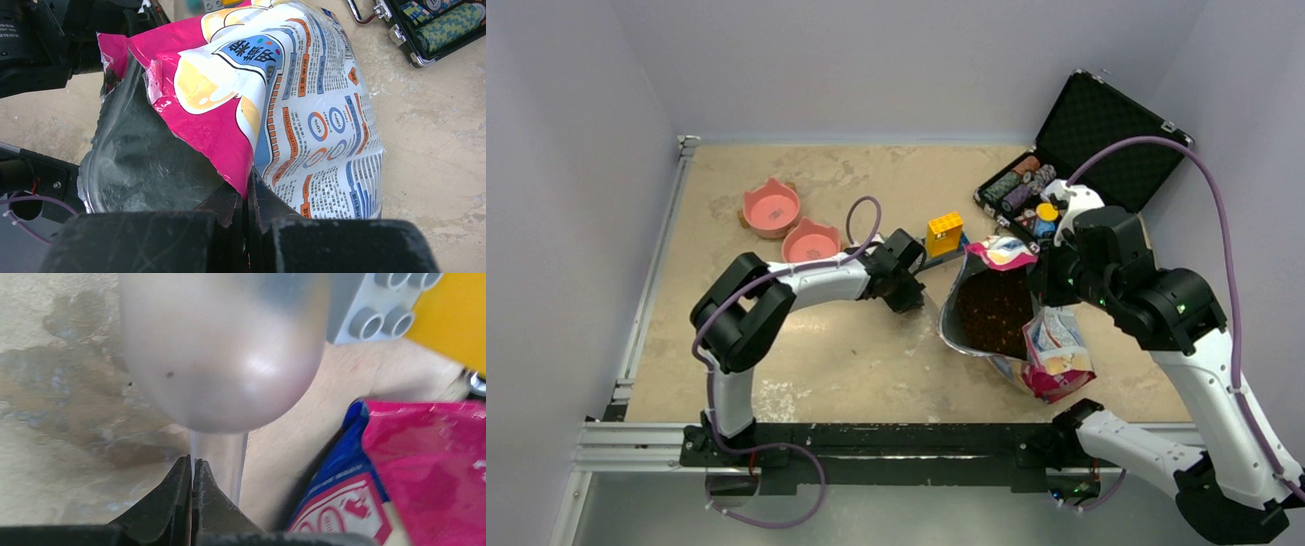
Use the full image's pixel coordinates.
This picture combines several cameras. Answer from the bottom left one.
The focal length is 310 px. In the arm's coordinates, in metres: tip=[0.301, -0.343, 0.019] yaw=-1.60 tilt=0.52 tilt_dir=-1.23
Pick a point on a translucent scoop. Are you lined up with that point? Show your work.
Translucent scoop: at (221, 346)
Going straight down, the gripper lands at: (187, 455)
Gap right in the image ≈ 0.006 m
Gap up in the image ≈ 0.064 m
Image right, in the arm's axes = (cos(yaw), sin(yaw)) = (cos(-1.60), sin(-1.60)) = (-0.029, -1.000)
Image up, in the arm's axes = (-sin(yaw), cos(yaw)) = (1.000, -0.029)
Move = gap right · image right + gap up · image up = 0.006 · (-0.029, -1.000) + 0.064 · (1.000, -0.029) = (0.064, -0.008) m
Target = tip + move = (0.301, -0.343) + (0.064, -0.008) = (0.365, -0.351) m
Length of the move = √(0.064² + (-0.008)²) = 0.064 m
Lined up (within 0.02 m)? 0.064 ≥ 0.02, so no
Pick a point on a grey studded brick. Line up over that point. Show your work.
Grey studded brick: at (376, 292)
Going straight down, the gripper lands at: (187, 455)
Gap right in the image ≈ 0.042 m
Gap up in the image ≈ 0.084 m
Image right, in the arm's axes = (cos(yaw), sin(yaw)) = (cos(-1.60), sin(-1.60)) = (-0.029, -1.000)
Image up, in the arm's axes = (-sin(yaw), cos(yaw)) = (1.000, -0.029)
Move = gap right · image right + gap up · image up = 0.042 · (-0.029, -1.000) + 0.084 · (1.000, -0.029) = (0.083, -0.044) m
Target = tip + move = (0.301, -0.343) + (0.083, -0.044) = (0.384, -0.387) m
Length of the move = √(0.083² + (-0.044)²) = 0.094 m
Lined up before moving (within 0.02 m)? 0.094 ≥ 0.02, so no
